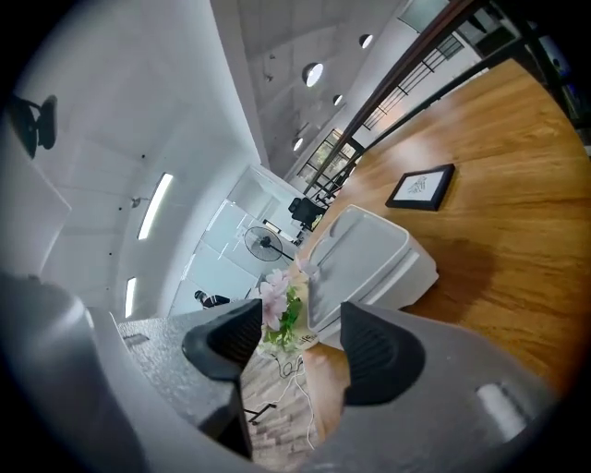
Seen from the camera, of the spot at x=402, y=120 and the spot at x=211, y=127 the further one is the spot at x=211, y=127.
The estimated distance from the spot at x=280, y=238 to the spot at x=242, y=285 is 5 feet.
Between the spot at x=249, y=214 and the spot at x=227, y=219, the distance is 2 feet.
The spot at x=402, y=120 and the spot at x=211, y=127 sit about 11 feet from each other.
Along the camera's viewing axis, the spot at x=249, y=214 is 10 feet out.
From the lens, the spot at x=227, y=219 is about 10 feet away.
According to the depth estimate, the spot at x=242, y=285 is 10 feet from the camera.
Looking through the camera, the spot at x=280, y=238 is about 9 feet away.
